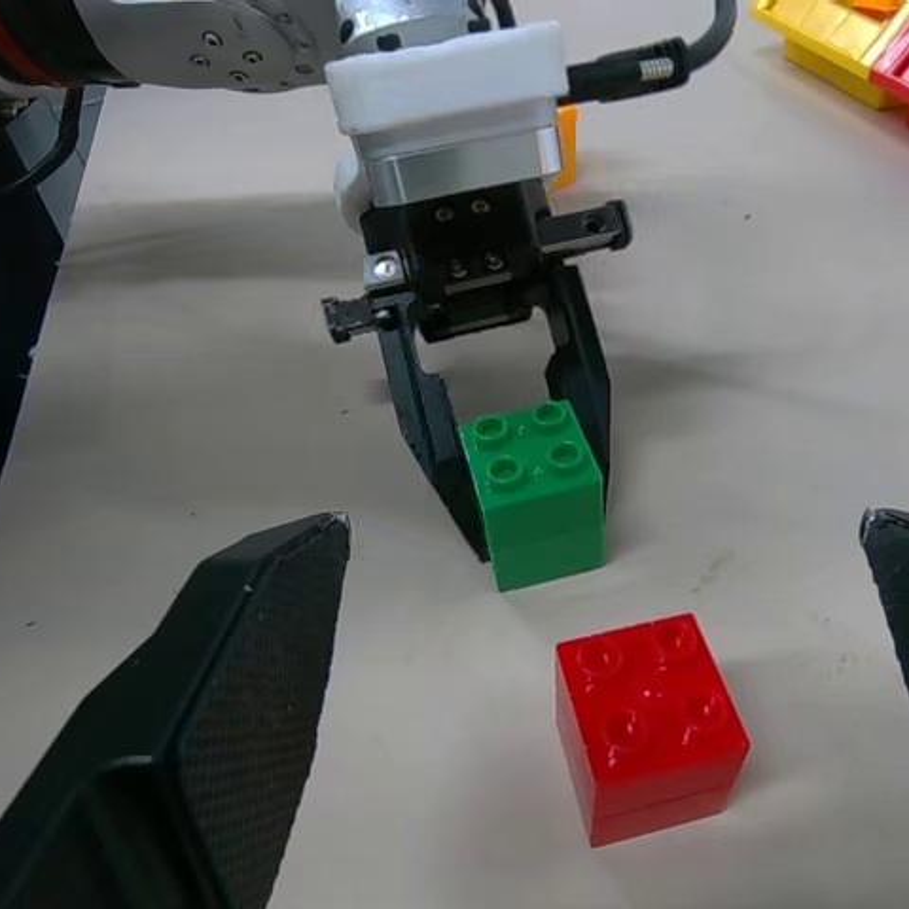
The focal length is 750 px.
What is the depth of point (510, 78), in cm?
14.9
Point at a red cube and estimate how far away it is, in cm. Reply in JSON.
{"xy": [648, 730], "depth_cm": 14.7}
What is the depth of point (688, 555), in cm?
21.8
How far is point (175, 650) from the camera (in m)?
0.066
